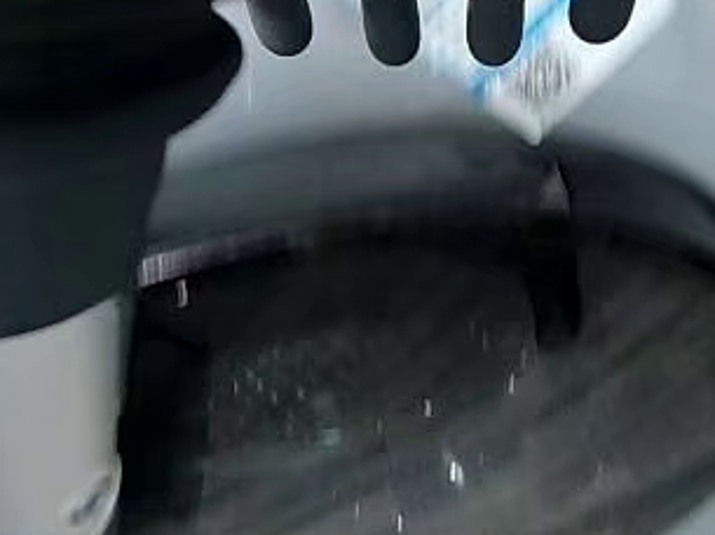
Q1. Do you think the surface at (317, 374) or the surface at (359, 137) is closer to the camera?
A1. The surface at (359, 137).

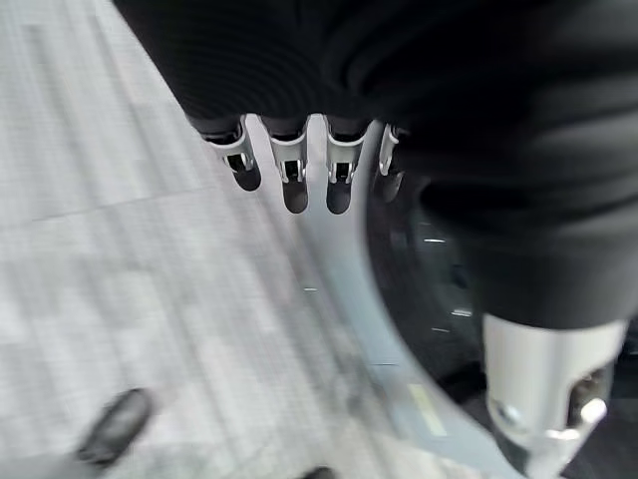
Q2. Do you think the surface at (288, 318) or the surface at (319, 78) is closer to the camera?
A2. The surface at (319, 78).

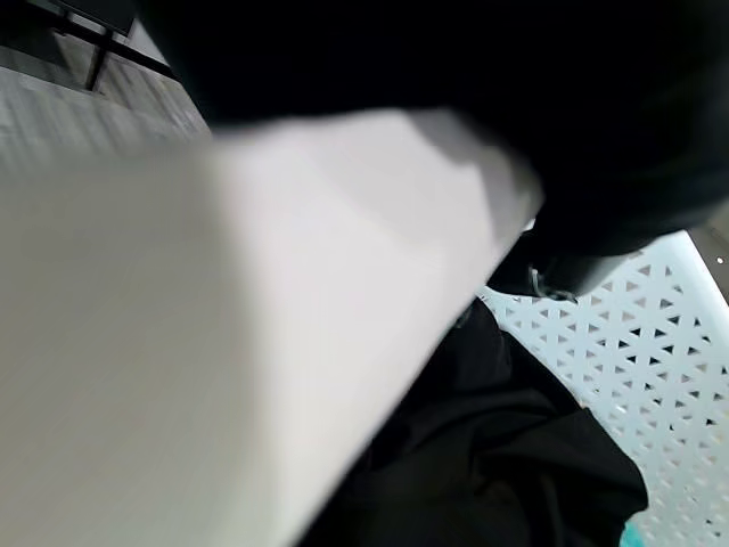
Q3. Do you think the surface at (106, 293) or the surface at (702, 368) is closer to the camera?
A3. The surface at (106, 293).

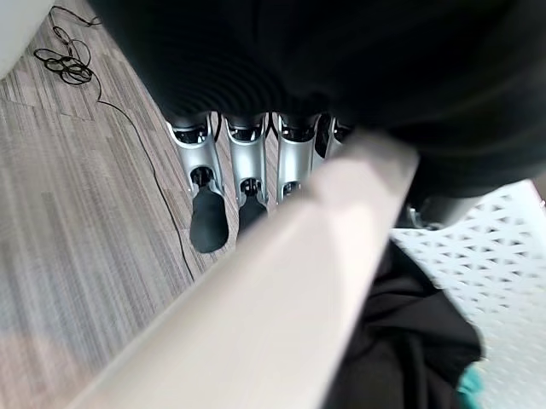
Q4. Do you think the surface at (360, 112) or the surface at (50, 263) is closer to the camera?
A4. The surface at (360, 112).

